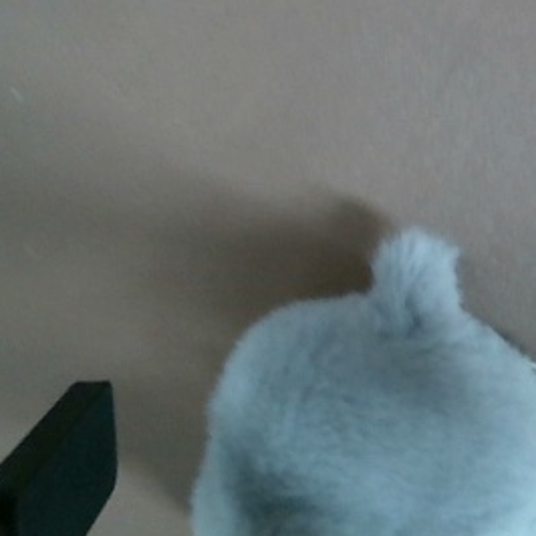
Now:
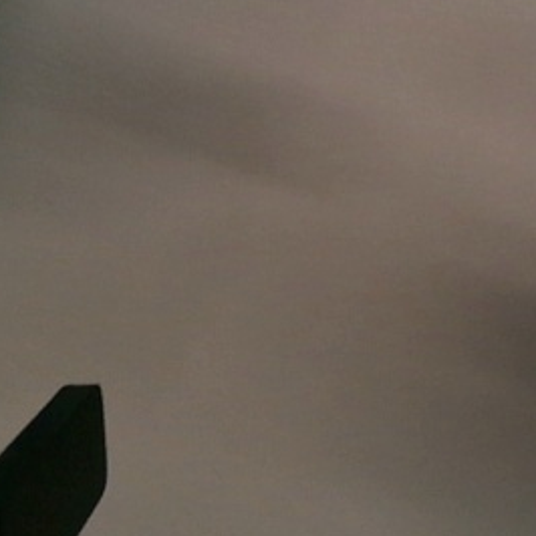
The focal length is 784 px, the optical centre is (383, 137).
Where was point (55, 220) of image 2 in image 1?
out of view
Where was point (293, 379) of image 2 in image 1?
out of view
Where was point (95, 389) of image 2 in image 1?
on the gripper
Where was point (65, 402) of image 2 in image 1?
on the gripper
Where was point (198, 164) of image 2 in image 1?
out of view
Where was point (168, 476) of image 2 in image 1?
out of view
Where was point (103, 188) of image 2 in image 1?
out of view
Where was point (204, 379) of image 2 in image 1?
out of view
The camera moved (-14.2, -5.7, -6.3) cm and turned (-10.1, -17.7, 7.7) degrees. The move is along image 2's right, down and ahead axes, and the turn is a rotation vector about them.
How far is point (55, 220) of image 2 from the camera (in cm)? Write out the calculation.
Match in image 1: out of view, so can't triangulate
Estimated depth ≈ 29.4 cm
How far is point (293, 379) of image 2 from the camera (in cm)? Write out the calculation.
Match in image 1: out of view, so can't triangulate
Estimated depth ≈ 30.7 cm
